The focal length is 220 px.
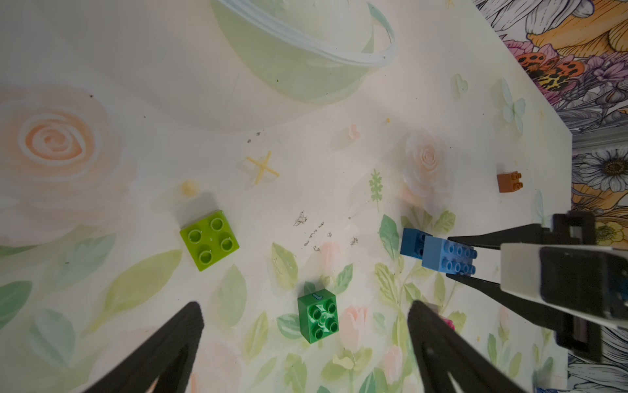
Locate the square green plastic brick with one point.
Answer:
(318,318)

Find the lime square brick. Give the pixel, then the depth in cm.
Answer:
[208, 239], 16.3 cm

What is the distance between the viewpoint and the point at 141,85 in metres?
0.167

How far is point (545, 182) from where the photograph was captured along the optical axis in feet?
1.676

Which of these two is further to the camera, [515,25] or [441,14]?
[515,25]

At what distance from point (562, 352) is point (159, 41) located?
0.874m

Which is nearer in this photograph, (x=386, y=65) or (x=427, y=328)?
(x=427, y=328)

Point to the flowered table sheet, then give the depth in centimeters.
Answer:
(136, 162), 16.2 centimeters

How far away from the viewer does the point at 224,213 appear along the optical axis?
7.39 inches

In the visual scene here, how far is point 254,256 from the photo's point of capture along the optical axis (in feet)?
0.645

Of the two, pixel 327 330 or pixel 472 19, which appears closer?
pixel 327 330

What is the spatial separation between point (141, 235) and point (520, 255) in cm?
26.7

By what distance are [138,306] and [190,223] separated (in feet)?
0.204

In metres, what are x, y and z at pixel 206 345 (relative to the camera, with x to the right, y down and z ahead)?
(-0.080, 0.115, 0.175)

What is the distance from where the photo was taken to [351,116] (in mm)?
260

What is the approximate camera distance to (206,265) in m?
0.157

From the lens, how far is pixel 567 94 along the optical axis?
533 mm

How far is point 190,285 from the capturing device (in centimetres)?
17.2

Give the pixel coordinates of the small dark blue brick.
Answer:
(411,243)

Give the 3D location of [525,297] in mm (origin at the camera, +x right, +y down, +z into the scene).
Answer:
(145, 67, 146)

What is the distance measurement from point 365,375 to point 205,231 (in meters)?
0.229
